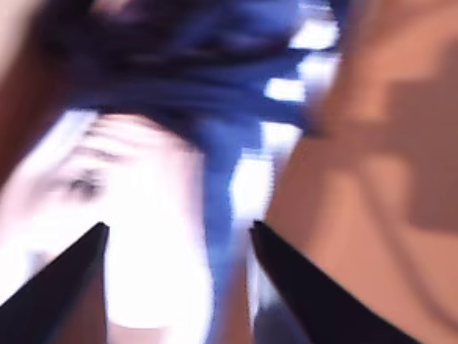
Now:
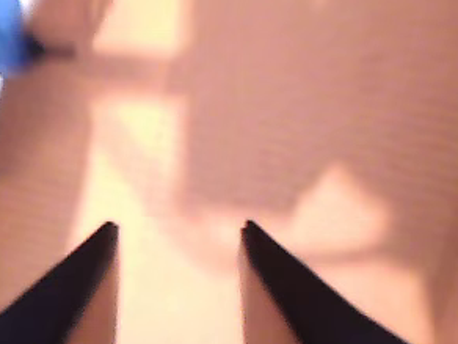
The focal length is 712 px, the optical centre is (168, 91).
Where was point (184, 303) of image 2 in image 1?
hidden
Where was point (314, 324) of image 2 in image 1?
on the gripper
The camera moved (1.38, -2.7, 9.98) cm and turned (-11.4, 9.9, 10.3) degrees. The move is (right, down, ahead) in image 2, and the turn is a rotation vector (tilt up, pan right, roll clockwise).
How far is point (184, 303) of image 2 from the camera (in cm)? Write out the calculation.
In image 1: hidden, so can't triangulate
Depth by eye: about 18.8 cm
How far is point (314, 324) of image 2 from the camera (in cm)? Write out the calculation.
In image 1: it moves with the camera, so can't triangulate
Depth by eye: about 9.2 cm
